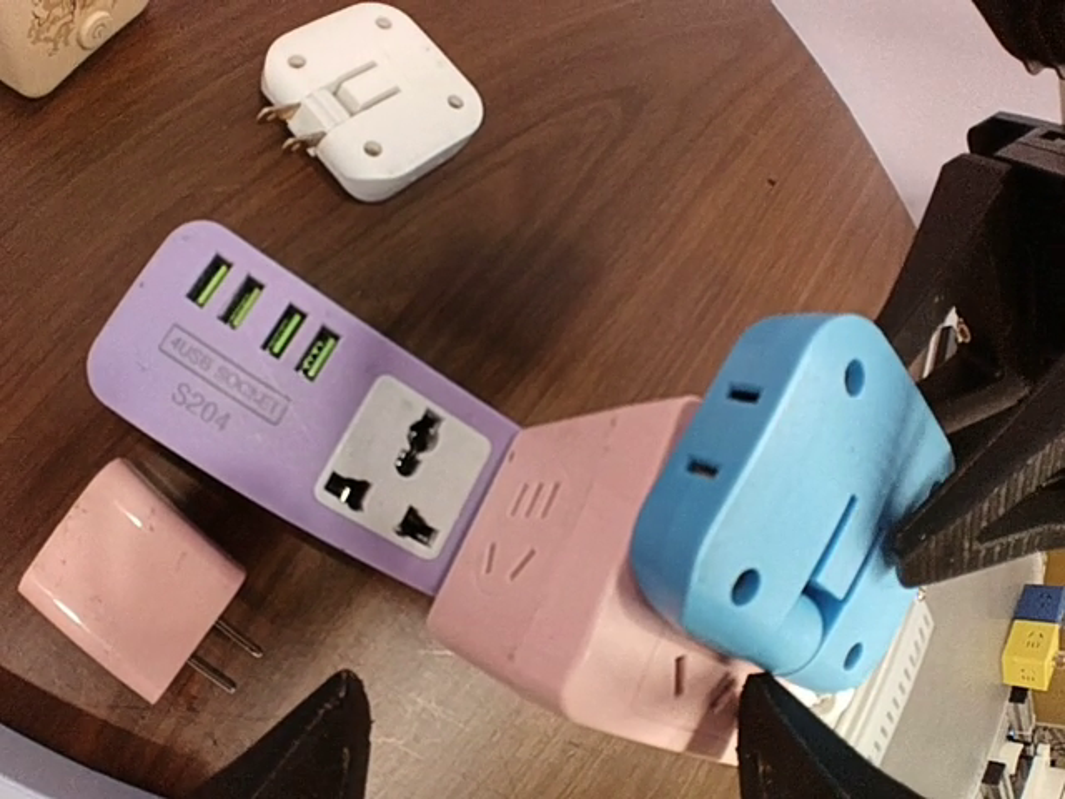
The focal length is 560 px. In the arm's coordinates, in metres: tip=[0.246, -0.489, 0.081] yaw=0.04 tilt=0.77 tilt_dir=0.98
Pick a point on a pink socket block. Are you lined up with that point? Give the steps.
Pink socket block: pixel (541, 606)
Going straight down, the gripper lands at: (553, 705)
Gap right in the image ≈ -0.005 m
Gap up in the image ≈ 0.020 m
Image right, in the arm's axes = (cos(yaw), sin(yaw)) = (cos(0.04), sin(0.04)) = (0.999, 0.040)
Image up, in the arm's axes = (-sin(yaw), cos(yaw)) = (-0.040, 0.999)
Move = gap right · image right + gap up · image up = -0.005 · (0.999, 0.040) + 0.020 · (-0.040, 0.999) = (-0.006, 0.020) m
Goal = tip + move = (0.246, -0.489) + (-0.006, 0.020) = (0.240, -0.469) m
Distance to move = √((-0.006)² + 0.020²) = 0.021 m
Lined up (within 0.02 m)? 0.021 ≥ 0.02, so no
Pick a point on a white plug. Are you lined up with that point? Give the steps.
White plug: pixel (368, 95)
Going straight down, the gripper lands at: (553, 705)
Gap right in the image ≈ -0.036 m
Gap up in the image ≈ 0.158 m
Image right, in the arm's axes = (cos(yaw), sin(yaw)) = (cos(0.04), sin(0.04)) = (0.999, 0.040)
Image up, in the arm's axes = (-sin(yaw), cos(yaw)) = (-0.040, 0.999)
Move = gap right · image right + gap up · image up = -0.036 · (0.999, 0.040) + 0.158 · (-0.040, 0.999) = (-0.042, 0.156) m
Goal = tip + move = (0.246, -0.489) + (-0.042, 0.156) = (0.204, -0.333) m
Distance to move = √((-0.042)² + 0.156²) = 0.162 m
Lined up (within 0.02 m)? 0.162 ≥ 0.02, so no
